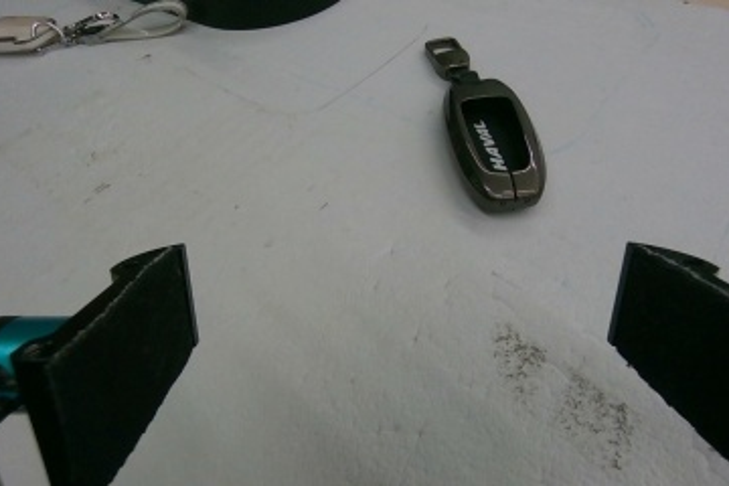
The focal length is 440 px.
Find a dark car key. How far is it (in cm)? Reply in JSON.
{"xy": [493, 136], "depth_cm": 21.0}
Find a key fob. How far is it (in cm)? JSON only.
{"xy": [9, 35], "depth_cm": 36.2}
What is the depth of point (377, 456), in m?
0.139
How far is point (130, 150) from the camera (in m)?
0.256
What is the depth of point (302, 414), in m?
0.150
